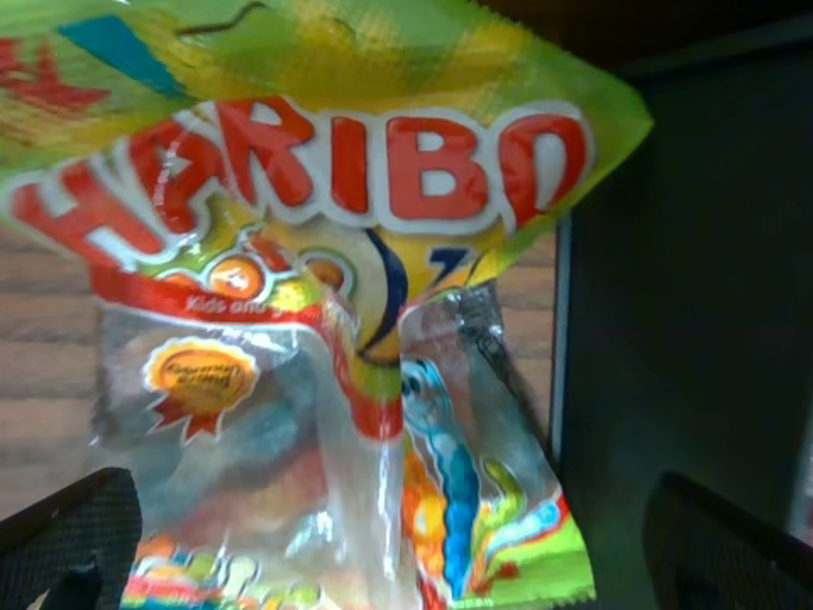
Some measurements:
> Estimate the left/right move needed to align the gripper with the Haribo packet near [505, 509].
Roughly 1.2 inches to the right.
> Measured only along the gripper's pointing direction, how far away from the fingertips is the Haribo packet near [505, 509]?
1.3 inches or so.
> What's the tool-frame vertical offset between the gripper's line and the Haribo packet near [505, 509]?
Should be 1.4 inches down.
